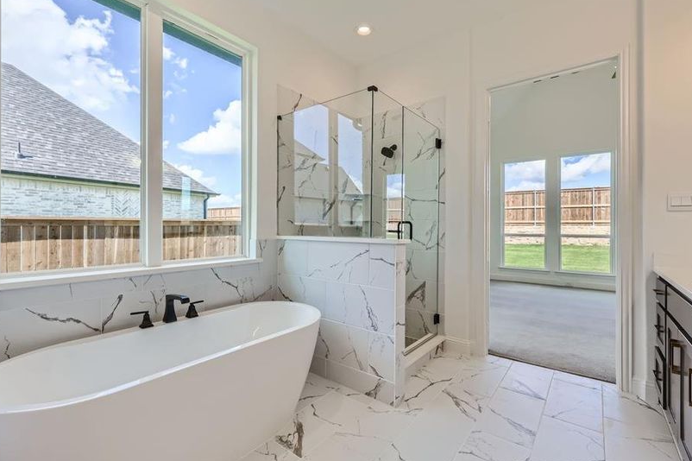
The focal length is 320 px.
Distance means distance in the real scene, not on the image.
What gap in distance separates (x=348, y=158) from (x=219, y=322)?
1.81 metres

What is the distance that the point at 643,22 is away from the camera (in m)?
2.07

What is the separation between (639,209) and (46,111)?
11.9ft

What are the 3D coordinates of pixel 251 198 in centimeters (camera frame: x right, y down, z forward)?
(-77, -26, 263)

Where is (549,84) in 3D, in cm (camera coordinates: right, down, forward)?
(367, -264, 576)

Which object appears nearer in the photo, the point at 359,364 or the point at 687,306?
the point at 687,306

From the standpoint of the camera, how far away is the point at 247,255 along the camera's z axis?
2.62 m

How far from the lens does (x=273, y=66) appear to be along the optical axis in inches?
106

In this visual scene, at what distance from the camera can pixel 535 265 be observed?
20.7ft

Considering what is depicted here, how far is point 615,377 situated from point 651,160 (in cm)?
156

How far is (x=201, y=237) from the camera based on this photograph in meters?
2.41

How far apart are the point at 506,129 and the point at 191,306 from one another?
6543 millimetres

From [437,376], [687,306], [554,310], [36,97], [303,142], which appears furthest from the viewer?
[554,310]

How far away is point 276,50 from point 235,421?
2.70 meters

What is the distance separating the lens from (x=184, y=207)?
2.32 metres

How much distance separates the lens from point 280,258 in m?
2.73

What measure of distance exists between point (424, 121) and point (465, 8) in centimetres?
92

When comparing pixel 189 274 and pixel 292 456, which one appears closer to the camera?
pixel 292 456

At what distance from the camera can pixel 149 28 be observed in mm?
2064

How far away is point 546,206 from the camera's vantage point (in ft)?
20.1

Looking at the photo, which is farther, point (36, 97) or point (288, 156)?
point (288, 156)

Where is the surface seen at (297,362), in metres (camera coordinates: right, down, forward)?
(-0.27, 0.73, 1.82)

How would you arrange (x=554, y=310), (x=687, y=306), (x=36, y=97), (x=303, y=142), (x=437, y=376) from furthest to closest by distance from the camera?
(x=554, y=310)
(x=303, y=142)
(x=437, y=376)
(x=36, y=97)
(x=687, y=306)
